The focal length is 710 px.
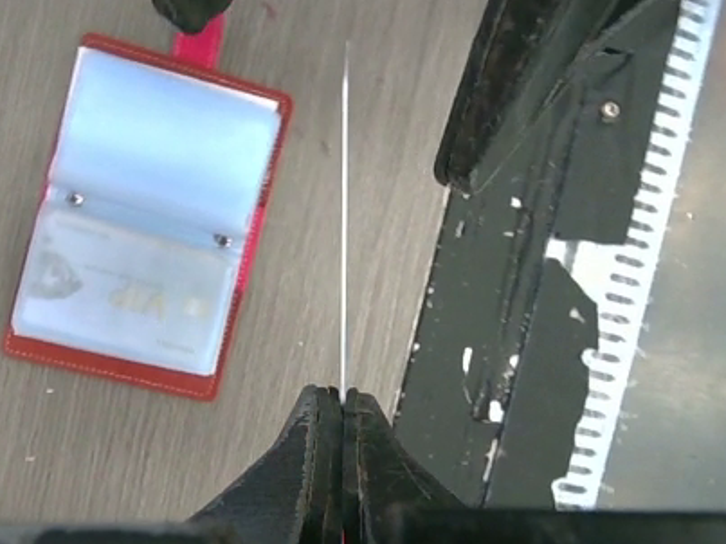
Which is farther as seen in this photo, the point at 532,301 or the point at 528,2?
the point at 532,301

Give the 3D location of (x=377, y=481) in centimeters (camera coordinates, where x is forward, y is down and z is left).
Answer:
(8.7, 2.6, -0.2)

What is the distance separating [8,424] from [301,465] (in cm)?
29.6

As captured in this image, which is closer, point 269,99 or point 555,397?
point 269,99

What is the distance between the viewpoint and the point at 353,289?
369mm

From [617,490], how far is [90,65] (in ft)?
1.180

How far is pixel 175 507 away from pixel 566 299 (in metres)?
0.235

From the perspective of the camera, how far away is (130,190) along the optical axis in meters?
0.339

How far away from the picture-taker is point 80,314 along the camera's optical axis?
0.334 metres

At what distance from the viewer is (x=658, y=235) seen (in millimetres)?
403

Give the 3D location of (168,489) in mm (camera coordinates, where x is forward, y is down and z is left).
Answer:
(351, 110, 98)

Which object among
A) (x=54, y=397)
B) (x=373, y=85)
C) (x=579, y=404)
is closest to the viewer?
(x=54, y=397)

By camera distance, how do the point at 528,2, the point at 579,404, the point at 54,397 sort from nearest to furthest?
the point at 528,2 < the point at 54,397 < the point at 579,404

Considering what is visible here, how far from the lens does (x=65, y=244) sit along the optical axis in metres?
0.332

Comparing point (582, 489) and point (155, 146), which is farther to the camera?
point (582, 489)

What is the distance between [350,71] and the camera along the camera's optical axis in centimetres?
36.7

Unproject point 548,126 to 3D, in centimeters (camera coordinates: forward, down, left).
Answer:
(38.9, -7.8, -10.1)

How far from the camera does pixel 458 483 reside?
0.383 metres

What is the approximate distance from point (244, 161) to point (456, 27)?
13.4cm

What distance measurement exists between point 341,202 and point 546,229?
0.115 meters

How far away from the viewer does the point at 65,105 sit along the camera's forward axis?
0.335 m

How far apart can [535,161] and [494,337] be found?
98mm

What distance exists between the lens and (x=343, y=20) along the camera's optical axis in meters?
0.366
